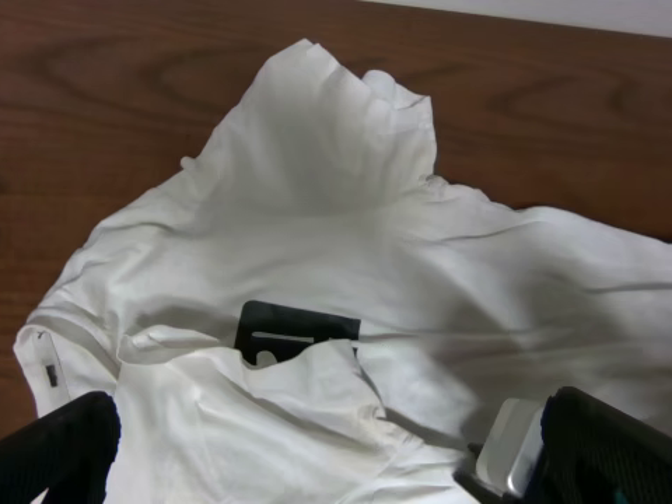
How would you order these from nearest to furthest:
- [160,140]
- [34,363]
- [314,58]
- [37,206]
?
1. [34,363]
2. [37,206]
3. [160,140]
4. [314,58]

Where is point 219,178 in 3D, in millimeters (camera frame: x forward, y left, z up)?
(334, 86, 54)

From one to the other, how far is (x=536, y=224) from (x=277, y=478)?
0.28 metres

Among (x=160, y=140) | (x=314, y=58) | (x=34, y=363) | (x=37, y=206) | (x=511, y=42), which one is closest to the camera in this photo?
(x=34, y=363)

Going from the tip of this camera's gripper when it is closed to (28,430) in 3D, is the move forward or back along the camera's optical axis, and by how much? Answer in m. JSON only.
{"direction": "back", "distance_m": 0.024}

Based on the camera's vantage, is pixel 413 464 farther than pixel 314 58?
No

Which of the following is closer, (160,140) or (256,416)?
(256,416)

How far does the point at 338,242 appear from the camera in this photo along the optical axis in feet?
1.14

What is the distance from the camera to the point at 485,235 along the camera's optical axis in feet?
1.22

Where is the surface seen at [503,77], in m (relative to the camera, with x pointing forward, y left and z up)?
(0.439, -0.162, 0.168)

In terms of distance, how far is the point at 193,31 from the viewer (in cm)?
38.4

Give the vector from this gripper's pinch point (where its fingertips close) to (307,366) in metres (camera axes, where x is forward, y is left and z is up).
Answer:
(0.204, 0.017, -0.041)

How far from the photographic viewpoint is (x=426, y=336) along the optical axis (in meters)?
0.34

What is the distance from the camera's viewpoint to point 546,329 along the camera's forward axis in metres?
0.36

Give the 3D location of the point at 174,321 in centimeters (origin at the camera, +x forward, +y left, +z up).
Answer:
(30.4, 10.9, -4.7)

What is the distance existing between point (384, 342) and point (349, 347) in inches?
1.29

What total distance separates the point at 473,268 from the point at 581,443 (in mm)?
291

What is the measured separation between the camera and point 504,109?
1.401ft

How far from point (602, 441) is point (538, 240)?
1.090ft

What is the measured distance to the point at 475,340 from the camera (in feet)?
1.13

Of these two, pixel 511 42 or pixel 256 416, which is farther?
pixel 511 42

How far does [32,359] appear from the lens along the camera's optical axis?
0.28 m

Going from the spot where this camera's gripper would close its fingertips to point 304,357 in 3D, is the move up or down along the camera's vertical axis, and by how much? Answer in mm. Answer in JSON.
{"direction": "down", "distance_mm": 36}

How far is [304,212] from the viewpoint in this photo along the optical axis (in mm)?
347

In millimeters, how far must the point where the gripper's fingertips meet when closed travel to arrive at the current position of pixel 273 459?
225

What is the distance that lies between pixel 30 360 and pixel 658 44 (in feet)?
2.17
